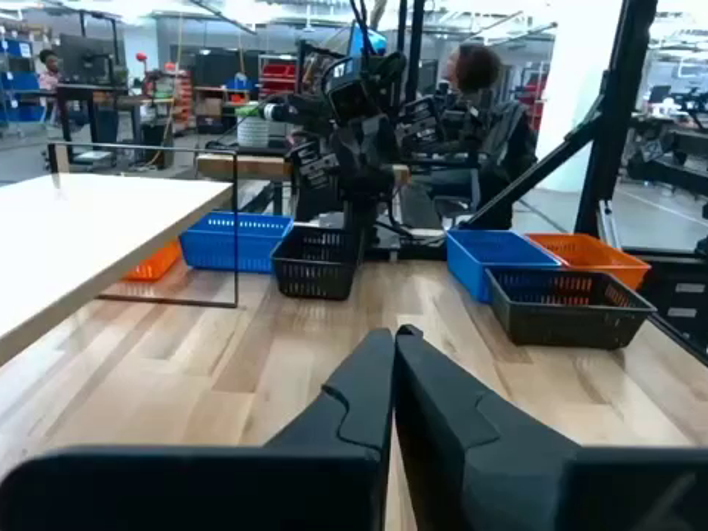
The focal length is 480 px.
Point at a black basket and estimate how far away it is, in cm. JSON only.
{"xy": [561, 309], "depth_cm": 48.1}
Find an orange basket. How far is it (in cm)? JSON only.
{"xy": [583, 252], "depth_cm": 70.3}
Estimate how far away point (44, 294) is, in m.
0.246
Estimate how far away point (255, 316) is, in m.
0.541
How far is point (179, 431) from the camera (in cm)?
35.5
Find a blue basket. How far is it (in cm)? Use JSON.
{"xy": [207, 241], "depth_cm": 65.5}
